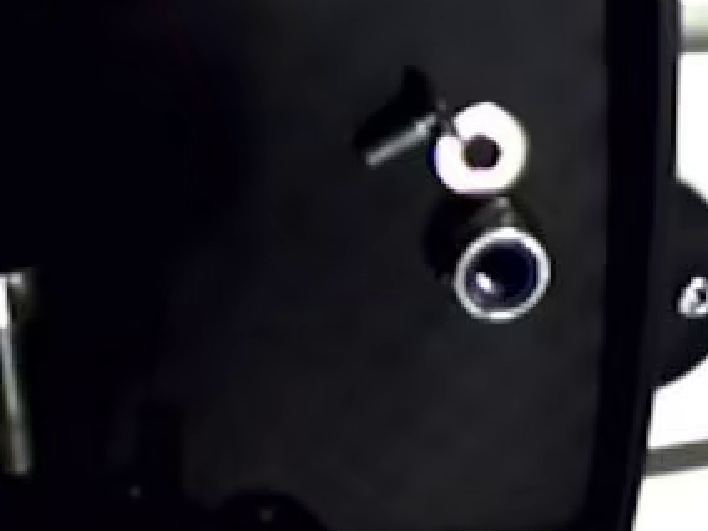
Out of pixel (469, 245) and pixel (337, 469), which one is the farther away?
A) pixel (337, 469)
B) pixel (469, 245)
=> A
Out of pixel (175, 18) and pixel (225, 464), which one is the farther away?
A) pixel (175, 18)
B) pixel (225, 464)
=> B
Find the depth of pixel (362, 148).
A) 29.7 centimeters
B) 9.1 centimeters
C) 16.4 centimeters
D) 53.6 centimeters
=> C
Measure how far pixel (325, 135) and pixel (337, 469) are from each other.
A) 12.3 centimeters
B) 20.6 centimeters
C) 34.5 centimeters
D) 7.4 centimeters
=> D
Tell me how far into the scene pixel (410, 258) sits, measured from the camera.
A) 17.8 centimeters
B) 10.5 centimeters
=> A
Compute the depth of pixel (325, 135) in camera coordinates.
A) 3.8 centimeters
B) 16.5 centimeters
C) 7.9 centimeters
=> B
Any idea how far pixel (175, 18) is from pixel (362, 148)?
A) 6.0 centimeters
B) 3.9 centimeters
C) 9.2 centimeters
D) 14.3 centimeters
=> B
